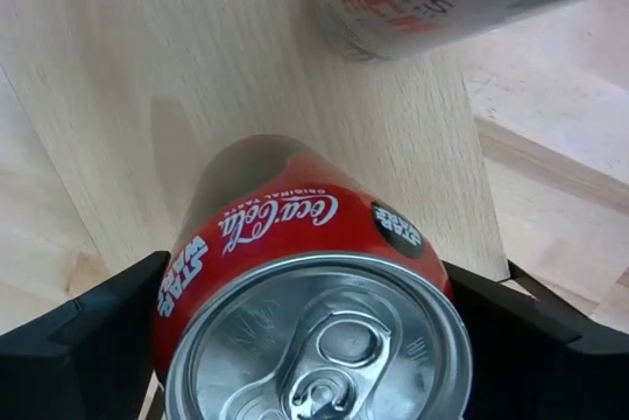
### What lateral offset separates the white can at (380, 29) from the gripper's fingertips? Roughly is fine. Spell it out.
One inch right

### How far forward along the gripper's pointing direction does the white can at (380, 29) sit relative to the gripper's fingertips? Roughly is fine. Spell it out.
One inch

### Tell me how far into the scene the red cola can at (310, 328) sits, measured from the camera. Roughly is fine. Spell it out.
Three inches

